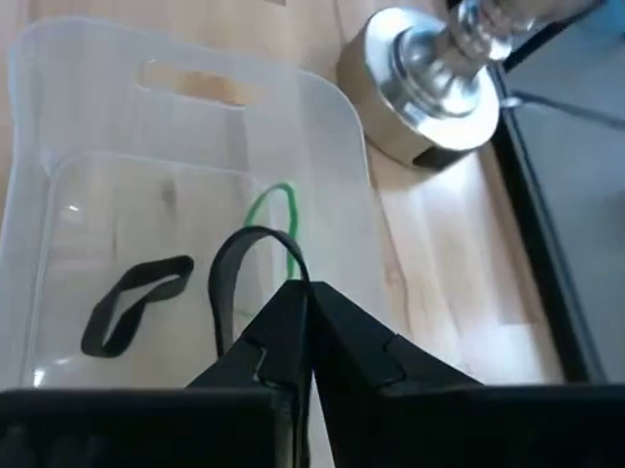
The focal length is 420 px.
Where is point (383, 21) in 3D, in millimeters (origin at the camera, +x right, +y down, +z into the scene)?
(51, -156, 314)

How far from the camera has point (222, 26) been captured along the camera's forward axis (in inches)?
11.16

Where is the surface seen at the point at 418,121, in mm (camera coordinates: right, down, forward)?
(72, -77, 296)

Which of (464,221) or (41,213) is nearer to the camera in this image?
(41,213)

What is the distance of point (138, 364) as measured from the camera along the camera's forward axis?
0.621 feet

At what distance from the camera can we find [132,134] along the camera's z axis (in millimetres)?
227

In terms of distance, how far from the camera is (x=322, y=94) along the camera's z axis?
20.2 cm

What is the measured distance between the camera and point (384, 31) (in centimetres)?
31.0

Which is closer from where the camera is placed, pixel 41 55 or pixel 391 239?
pixel 41 55

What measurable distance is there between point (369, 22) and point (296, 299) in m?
0.278

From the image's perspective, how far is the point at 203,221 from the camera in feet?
0.754

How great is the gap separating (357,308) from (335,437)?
0.025 meters

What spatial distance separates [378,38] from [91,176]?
217 mm

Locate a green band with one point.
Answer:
(277,213)

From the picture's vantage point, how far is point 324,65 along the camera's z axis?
0.318 m

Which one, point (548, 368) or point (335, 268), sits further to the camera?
point (548, 368)

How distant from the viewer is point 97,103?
202 mm

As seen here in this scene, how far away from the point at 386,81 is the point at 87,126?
194 millimetres

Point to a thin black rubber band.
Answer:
[228, 281]
